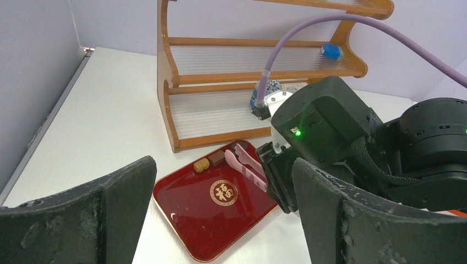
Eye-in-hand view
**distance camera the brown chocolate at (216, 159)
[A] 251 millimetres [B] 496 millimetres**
[B] 496 millimetres

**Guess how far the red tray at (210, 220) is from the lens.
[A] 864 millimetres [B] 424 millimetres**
[B] 424 millimetres

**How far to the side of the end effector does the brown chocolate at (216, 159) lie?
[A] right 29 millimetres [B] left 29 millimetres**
[B] left 29 millimetres

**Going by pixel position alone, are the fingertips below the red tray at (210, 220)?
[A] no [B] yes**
[A] no

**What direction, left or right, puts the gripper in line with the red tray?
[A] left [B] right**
[A] left

